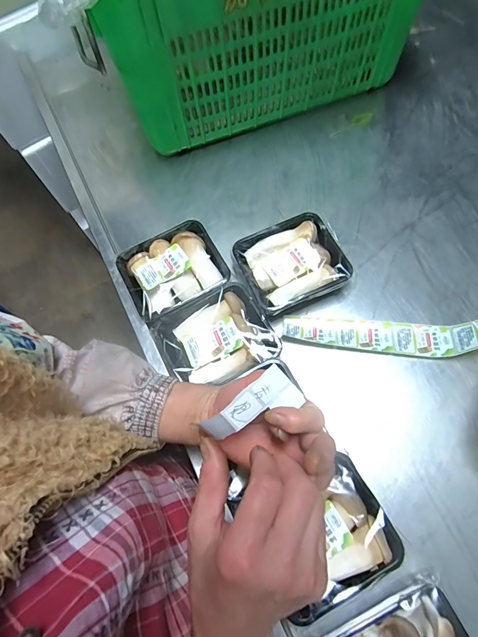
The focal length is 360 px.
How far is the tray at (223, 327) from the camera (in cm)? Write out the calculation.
Edge pixels: (164, 363), (263, 316)
Real size: about 16.3 cm
Apparent size = sqrt((263 - 164)^2 + (363 - 316)^2) = 110 px
Depth = focal length * real size / apparent size = 360 * 16.3 / 110 = 53.3 cm
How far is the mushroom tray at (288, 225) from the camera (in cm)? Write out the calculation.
Edge pixels: (245, 284), (337, 243)
Real size: about 16.5 cm
Apparent size = sqrt((337 - 245)^2 + (284 - 243)^2) = 101 px
Depth = focal length * real size / apparent size = 360 * 16.5 / 101 = 58.8 cm
